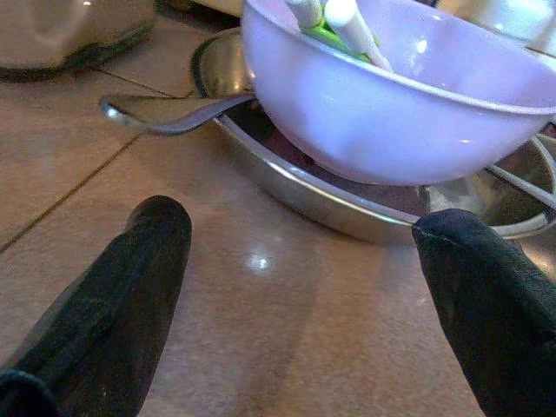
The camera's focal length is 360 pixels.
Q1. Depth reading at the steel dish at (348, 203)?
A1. Its depth is about 11.5 centimetres.

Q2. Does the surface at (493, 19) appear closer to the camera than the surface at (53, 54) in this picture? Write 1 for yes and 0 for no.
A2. 0

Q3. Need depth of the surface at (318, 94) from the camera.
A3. The depth is 11.4 centimetres.

